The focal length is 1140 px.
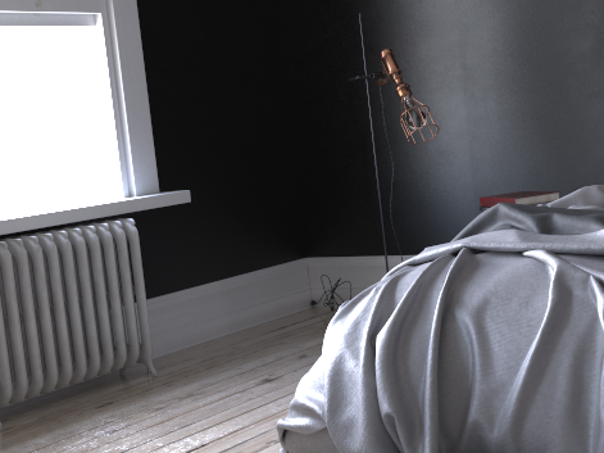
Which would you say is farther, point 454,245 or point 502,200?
point 502,200

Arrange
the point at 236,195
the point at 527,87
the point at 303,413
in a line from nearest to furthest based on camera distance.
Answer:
the point at 303,413 → the point at 527,87 → the point at 236,195

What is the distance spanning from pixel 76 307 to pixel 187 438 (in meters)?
1.19

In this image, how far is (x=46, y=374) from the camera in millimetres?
5422

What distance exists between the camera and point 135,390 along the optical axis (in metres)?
5.62

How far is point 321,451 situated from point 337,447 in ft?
0.85

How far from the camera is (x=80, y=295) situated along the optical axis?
5772 millimetres

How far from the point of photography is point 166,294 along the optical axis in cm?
653

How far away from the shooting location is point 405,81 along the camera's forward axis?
688cm

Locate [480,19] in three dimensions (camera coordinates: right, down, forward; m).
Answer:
(1.03, -1.19, 6.50)

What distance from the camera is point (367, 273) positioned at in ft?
23.7

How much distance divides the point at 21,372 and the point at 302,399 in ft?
6.12

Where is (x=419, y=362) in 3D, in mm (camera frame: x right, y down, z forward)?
(379, 436, 3643)

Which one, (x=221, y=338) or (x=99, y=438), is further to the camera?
(x=221, y=338)

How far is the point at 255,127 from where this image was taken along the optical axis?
719cm

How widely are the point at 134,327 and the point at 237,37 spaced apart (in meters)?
2.16

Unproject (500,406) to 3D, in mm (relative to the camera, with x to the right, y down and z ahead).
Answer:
(605, 546, 3442)

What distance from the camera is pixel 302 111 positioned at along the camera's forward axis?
740cm

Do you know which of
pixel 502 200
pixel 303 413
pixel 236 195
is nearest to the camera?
pixel 303 413

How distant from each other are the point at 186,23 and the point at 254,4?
0.65 meters

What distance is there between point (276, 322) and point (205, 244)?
703 mm

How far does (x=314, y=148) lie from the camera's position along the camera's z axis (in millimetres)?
7373

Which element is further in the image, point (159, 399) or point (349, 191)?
point (349, 191)
